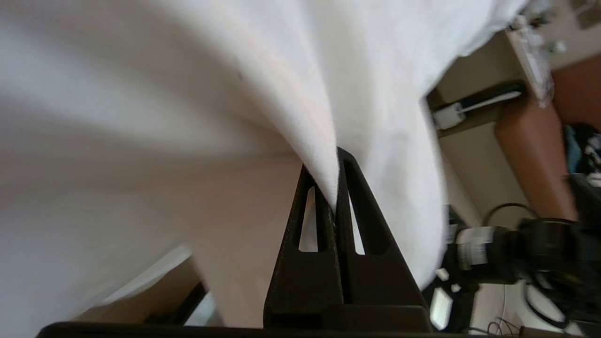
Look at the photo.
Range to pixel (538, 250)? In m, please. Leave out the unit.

0.386

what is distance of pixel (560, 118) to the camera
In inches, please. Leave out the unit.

53.7

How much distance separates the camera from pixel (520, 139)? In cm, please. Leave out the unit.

120.3

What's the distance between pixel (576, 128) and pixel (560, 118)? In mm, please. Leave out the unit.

74

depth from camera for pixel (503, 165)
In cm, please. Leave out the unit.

134.0

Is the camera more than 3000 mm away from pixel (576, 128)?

no

